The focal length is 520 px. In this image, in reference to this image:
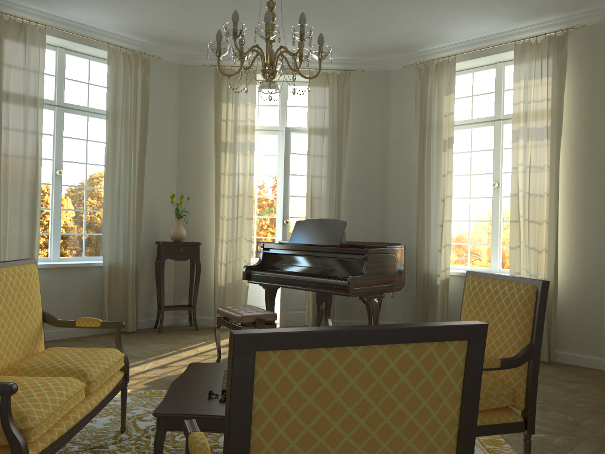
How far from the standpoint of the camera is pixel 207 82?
7049 millimetres

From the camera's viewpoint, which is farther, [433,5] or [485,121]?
[485,121]

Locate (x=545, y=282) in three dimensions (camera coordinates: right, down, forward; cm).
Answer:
(123, 28, 266)

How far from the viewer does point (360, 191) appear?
279 inches

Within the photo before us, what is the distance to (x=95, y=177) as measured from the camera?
6557 mm

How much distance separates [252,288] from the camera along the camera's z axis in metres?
7.35

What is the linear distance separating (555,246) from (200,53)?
4899 mm

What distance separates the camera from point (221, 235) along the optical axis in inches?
269

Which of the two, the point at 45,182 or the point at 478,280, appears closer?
the point at 478,280

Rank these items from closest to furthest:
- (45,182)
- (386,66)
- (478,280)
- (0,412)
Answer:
1. (0,412)
2. (478,280)
3. (45,182)
4. (386,66)

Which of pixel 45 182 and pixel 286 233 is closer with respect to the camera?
pixel 45 182

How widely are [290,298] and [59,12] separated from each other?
436cm

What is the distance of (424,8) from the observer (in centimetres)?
534

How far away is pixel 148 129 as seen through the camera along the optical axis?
6725mm

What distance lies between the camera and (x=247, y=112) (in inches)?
272

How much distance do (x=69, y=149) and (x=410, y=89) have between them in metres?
4.34

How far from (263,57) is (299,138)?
4.07 m

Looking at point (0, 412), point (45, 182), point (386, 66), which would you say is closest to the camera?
point (0, 412)

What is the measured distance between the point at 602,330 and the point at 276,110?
480cm

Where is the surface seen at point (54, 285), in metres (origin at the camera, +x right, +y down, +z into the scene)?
(-2.80, 0.66, 5.91)

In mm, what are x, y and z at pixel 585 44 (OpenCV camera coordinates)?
(2915, -1886, 5403)

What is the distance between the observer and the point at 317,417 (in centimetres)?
123

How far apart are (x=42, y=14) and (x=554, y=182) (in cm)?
576
